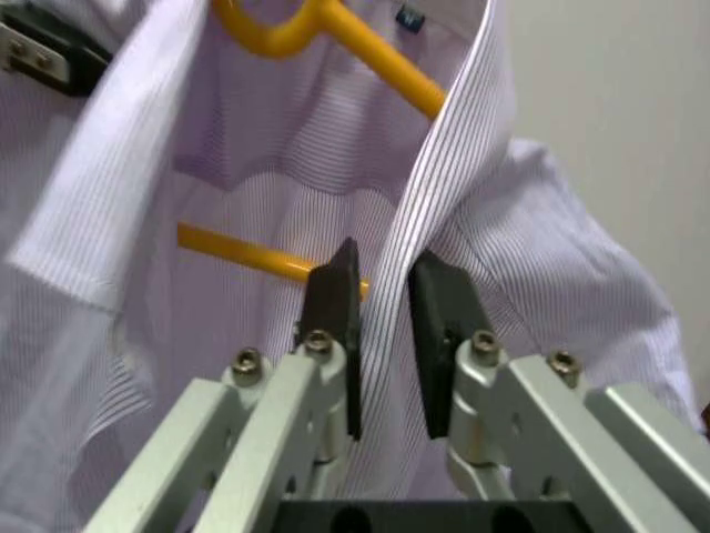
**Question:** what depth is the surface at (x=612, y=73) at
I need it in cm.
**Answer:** 49.3

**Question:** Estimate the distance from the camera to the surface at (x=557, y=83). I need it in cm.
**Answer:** 51.7

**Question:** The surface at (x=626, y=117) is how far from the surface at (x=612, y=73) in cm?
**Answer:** 4.9

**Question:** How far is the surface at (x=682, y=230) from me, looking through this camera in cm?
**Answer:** 50.2

